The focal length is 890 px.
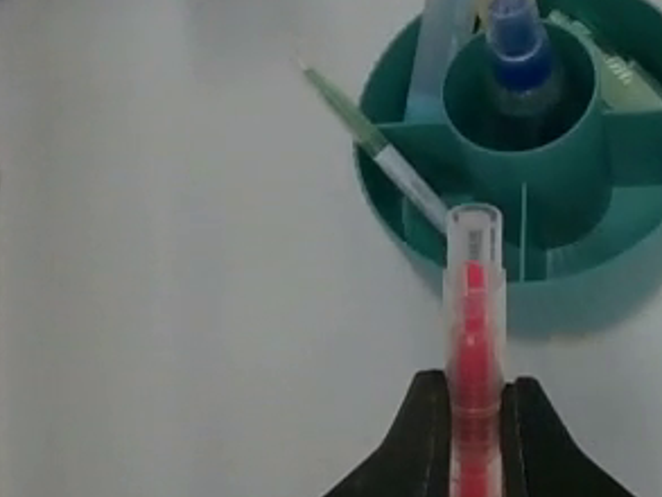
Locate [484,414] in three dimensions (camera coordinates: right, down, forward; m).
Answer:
(0.023, 0.025, 0.134)

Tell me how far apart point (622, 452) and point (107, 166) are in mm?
332

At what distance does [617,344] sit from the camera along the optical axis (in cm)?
40.2

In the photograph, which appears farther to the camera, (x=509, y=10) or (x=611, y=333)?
(x=611, y=333)

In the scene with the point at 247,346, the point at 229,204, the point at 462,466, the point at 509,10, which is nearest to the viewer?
the point at 462,466

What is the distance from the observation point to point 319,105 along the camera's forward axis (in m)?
0.511

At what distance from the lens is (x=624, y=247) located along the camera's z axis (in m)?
0.363

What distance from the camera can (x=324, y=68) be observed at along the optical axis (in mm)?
520

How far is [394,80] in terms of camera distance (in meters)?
0.406

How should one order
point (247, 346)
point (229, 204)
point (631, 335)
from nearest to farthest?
point (631, 335) < point (247, 346) < point (229, 204)

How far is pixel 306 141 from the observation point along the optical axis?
1.654 ft

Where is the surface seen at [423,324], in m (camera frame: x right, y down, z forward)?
(0.046, 0.037, 0.440)

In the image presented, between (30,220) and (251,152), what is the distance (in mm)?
135

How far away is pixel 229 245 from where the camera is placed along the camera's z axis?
1.619 feet

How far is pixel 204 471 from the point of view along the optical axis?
447 millimetres

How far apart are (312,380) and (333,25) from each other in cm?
21.2

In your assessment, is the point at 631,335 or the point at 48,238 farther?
the point at 48,238

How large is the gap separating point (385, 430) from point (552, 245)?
0.124 m

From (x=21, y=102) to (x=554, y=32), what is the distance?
0.362 m

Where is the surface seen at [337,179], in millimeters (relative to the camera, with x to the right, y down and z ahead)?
(5, -37, 488)

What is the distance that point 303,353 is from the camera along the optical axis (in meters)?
0.455

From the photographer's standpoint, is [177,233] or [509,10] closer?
[509,10]

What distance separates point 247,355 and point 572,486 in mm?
378
